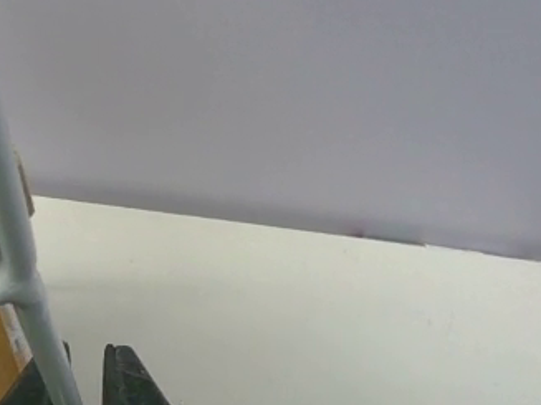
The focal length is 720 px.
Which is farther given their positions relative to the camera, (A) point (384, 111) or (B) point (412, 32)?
(A) point (384, 111)

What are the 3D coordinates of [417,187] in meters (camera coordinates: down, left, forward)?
(-0.009, -0.104, 0.574)

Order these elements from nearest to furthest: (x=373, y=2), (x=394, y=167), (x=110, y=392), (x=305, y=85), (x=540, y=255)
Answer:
1. (x=110, y=392)
2. (x=373, y=2)
3. (x=305, y=85)
4. (x=394, y=167)
5. (x=540, y=255)

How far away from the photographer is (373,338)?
21.71 inches

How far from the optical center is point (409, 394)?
20.64 inches

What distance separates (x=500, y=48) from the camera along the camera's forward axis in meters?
0.481

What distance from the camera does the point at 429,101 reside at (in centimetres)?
51.3

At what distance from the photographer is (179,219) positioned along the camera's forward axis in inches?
23.80

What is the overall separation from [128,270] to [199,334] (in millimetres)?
81

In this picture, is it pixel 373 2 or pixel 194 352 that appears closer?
pixel 373 2

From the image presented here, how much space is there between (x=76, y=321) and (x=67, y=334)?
0.044 feet

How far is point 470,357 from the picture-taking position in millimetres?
551

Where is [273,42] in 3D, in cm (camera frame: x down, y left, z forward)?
(-10.2, 0.1, 48.3)

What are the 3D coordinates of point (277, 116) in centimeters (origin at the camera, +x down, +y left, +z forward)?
(-6.0, -0.2, 52.9)

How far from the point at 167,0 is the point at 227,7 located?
0.123 feet

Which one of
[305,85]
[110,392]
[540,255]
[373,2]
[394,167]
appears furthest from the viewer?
[540,255]

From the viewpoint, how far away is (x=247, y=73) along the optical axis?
1.645 ft

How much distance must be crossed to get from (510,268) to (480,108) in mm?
154

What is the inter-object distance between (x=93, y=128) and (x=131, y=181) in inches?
2.43

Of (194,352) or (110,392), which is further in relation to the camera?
(194,352)

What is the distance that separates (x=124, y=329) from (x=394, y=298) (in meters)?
0.206

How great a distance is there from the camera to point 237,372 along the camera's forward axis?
0.516m

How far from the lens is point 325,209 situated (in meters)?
0.599
